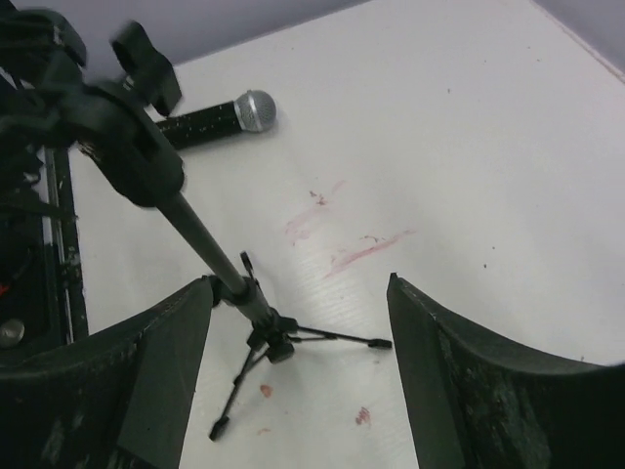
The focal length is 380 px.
Prompt: gripper to the microphone seen at (x=250, y=112): go left or go right?
Response: With respect to the fingers, the microphone seen at (x=250, y=112) is located on the left.

Prompt: Give the along-axis distance from the fingertip plane to the microphone seen at (x=250, y=112).
Response: The approach-axis offset between the TCP and the microphone seen at (x=250, y=112) is 33.3 centimeters.

